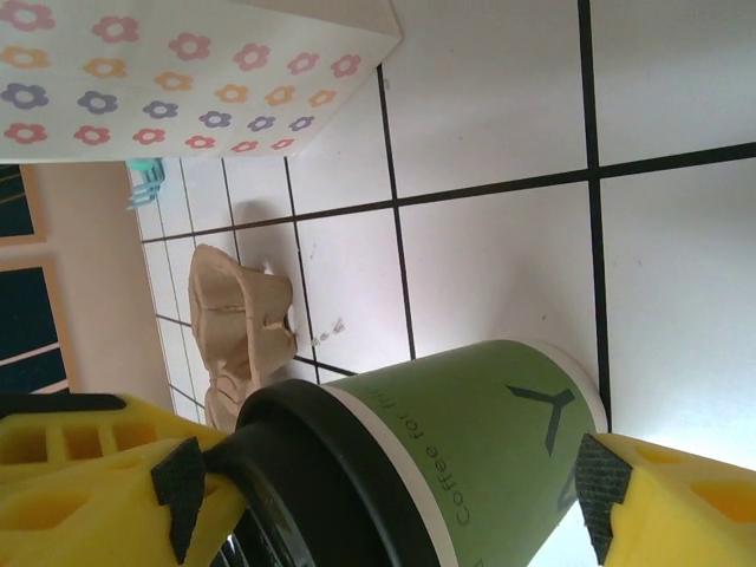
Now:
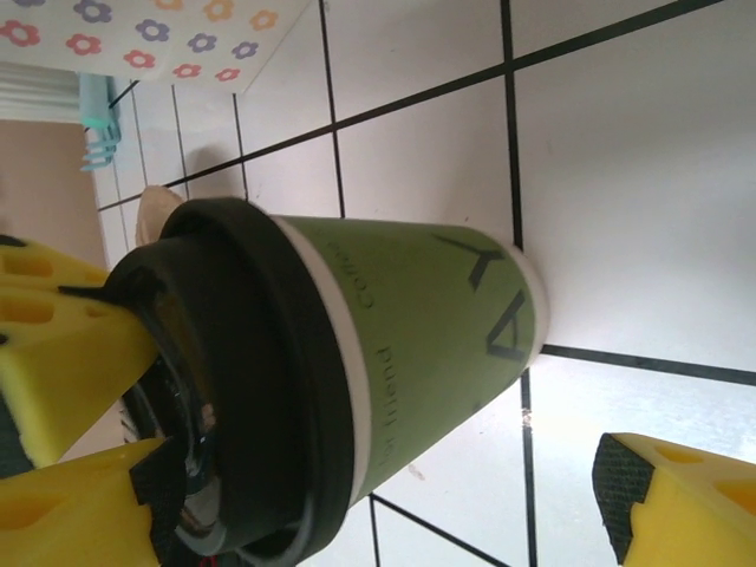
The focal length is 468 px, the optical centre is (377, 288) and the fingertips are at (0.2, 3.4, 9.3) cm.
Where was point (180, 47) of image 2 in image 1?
[239, 129]
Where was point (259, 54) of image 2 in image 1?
[314, 124]
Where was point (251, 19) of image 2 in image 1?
[309, 99]
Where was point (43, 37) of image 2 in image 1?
[113, 135]
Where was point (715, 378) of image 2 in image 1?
out of view
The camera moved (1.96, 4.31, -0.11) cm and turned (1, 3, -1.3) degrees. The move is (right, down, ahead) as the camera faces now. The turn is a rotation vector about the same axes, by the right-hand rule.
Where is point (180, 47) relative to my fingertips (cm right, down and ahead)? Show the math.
Match in image 1: (239, 129)
Lens distortion: small
Corrected for the turn = (239, 129) rotated by (-1, -3, 1.3) degrees = (216, 132)
Shift in y = 132 − 47 = 85 px
Pixels from centre = 132 − 288 = -156 px
Depth = (focal length × move down − pixels from centre × move ahead) ÷ shift = (468 × 4.31 − (-156) × (-0.11)) ÷ 85 = (2017.08 − 17.16) ÷ 85 = 1999.92 ÷ 85 = 23.5 cm
Right of the camera = (x − centre x) × depth ÷ focal length = (180 − 377) × 23.5 ÷ 468 = -9.9 cm
Down from the camera = (y − centre y) × depth ÷ focal length = (47 − 288) × 23.5 ÷ 468 = -12.1 cm
Offset = (right, down, depth) − fingertips = (-9.9, -12.1, 23.5) − (0.2, 3.4, 9.3) = (-10.1, -15.5, 14.2) cm
Would closing now pinch that exact spot? no
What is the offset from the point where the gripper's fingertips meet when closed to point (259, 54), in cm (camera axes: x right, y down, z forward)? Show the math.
Match in image 1: (314, 124)
Lens distortion: small
Corrected for the turn = (314, 124) rotated by (-1, -3, 1.3) degrees = (293, 130)
Shift in y = 130 − 54 = 76 px
Pixels from centre = 130 − 288 = -158 px
Depth = (focal length × move down − pixels from centre × move ahead) ÷ shift = (468 × 4.31 − (-158) × (-0.11)) ÷ 76 = (2017.08 − 17.38) ÷ 76 = 1999.7 ÷ 76 = 26.3 cm
Right of the camera ≈ -6.7 cm
Down from the camera ≈ -13.3 cm
Offset = (right, down, depth) − fingertips = (-6.7, -13.3, 26.3) − (0.2, 3.4, 9.3) = (-6.9, -16.7, 17.0) cm
Would closing now pinch that exact spot? no
